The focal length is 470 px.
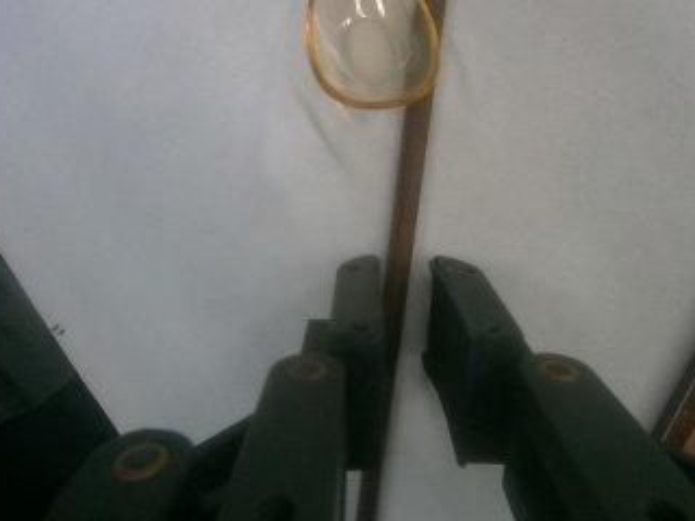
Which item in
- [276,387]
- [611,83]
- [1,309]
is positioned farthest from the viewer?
[1,309]

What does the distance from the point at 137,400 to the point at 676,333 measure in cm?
12.9

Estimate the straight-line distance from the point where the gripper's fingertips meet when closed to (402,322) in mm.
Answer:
9

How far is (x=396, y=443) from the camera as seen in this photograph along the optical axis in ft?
0.370

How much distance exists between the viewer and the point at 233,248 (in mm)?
112

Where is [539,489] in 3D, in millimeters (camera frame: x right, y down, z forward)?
(25, 29, 59)

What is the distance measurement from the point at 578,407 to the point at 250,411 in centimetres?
7.9

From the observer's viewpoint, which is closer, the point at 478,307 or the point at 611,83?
the point at 478,307

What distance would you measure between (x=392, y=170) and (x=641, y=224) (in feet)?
0.194

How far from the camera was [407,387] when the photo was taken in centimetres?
11.2

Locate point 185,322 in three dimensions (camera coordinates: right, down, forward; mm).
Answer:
(-38, 15, 114)

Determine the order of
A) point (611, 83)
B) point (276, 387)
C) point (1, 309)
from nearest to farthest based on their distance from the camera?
point (276, 387), point (611, 83), point (1, 309)

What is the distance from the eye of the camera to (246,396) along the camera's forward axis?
0.114 metres

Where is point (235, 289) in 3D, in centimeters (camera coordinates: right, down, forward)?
(-2.6, 0.7, 11.2)

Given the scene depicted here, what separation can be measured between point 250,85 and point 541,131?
0.222ft

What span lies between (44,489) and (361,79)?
165 millimetres

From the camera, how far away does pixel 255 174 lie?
11.1cm

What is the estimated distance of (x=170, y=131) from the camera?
0.111 metres

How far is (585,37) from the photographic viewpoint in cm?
10.5

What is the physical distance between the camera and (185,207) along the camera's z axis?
112mm

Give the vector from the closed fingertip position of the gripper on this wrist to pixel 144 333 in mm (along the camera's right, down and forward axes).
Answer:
(-61, 11, 2)

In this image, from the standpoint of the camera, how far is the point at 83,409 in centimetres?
16.8

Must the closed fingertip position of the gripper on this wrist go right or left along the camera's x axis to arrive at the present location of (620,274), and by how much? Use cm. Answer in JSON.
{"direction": "right", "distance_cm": 5.1}

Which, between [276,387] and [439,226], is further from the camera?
[439,226]

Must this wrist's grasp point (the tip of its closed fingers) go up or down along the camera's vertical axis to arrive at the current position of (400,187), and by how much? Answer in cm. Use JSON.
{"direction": "up", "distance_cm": 2.3}

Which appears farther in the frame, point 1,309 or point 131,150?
point 1,309

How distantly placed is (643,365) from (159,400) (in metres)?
0.116
